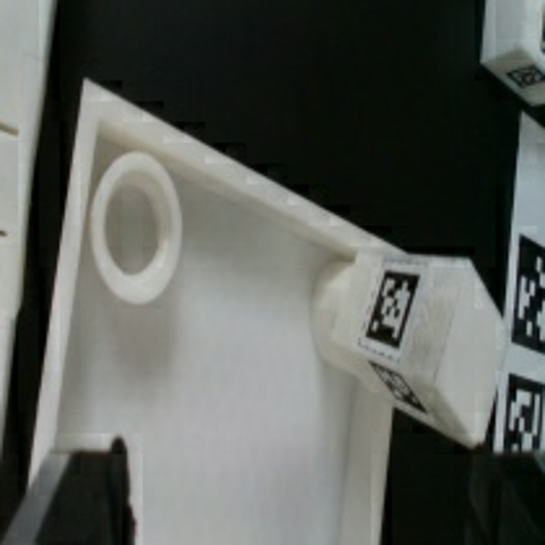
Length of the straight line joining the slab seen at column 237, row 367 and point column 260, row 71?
~87 mm
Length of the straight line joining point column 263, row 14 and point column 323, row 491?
~151 mm
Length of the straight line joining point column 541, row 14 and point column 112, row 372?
~292 mm
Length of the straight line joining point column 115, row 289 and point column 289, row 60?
~115 mm
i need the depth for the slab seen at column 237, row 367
~209 mm
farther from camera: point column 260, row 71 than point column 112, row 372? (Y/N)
Y
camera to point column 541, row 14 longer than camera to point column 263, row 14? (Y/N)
Y
